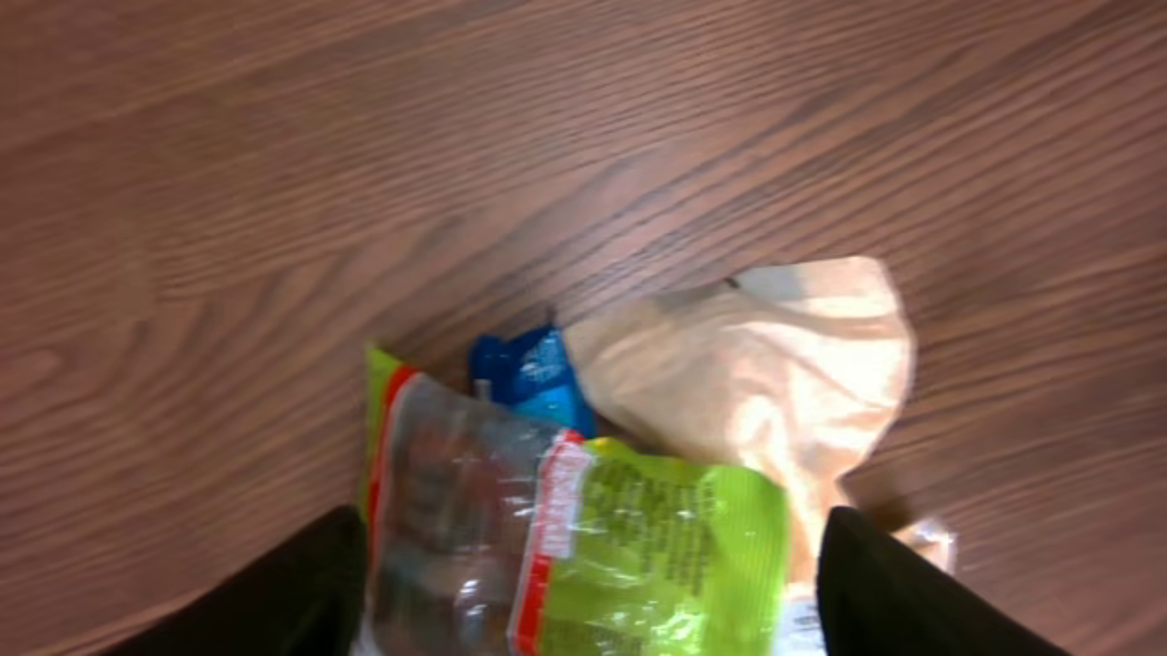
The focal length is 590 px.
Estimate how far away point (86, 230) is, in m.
0.26
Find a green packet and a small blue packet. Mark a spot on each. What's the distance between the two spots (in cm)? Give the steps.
Green packet: at (566, 545), depth: about 21.0 cm
Small blue packet: at (520, 367), depth: about 22.8 cm
Gap in the image plane: about 6.5 cm
Depth gap = 22.8 - 21.0 = 1.8 cm
Distance = sqrt(gap in the image plane^2 + depth gap^2) = sqrt(6.5^2 + 1.8^2) = 6.7 cm
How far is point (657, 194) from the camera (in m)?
0.27
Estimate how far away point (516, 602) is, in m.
0.21
